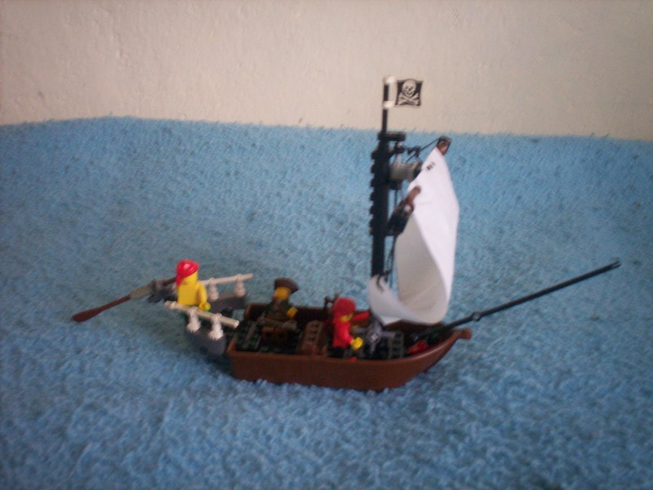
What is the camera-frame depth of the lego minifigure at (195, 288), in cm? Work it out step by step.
Opposite edges: (187, 259), (199, 309)
Physical size across the view ≈ 3.1 cm
Apparent size = √((199 − 187)² + (309 − 259)²) = 51 px
Focal length ≈ 680 px
Distance = focal length × physical size / apparent size = 680 × 3.1 / 51 = 41.3 cm
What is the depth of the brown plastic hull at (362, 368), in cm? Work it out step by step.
Opposite edges: (231, 339), (442, 358)
Physical size across the view ≈ 13.0 cm
Apparent size = √((442 − 231)² + (358 − 339)²) = 212 px
Distance = focal length × physical size / apparent size = 680 × 13.0 / 212 = 41.7 cm
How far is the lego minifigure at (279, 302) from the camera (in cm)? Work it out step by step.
Opposite edges: (281, 277), (281, 321)
Physical size across the view ≈ 2.7 cm
Apparent size = 321 − 277 = 44 px
Distance = focal length × physical size / apparent size = 680 × 2.7 / 44 = 41.7 cm
